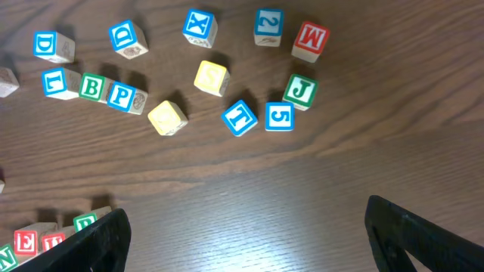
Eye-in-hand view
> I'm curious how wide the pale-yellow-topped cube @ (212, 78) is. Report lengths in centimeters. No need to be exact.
4
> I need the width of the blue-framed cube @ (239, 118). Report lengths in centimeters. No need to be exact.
3
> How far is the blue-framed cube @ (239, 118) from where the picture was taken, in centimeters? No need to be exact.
27
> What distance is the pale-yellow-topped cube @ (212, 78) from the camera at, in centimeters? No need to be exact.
27
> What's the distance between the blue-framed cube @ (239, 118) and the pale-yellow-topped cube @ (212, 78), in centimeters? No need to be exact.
5
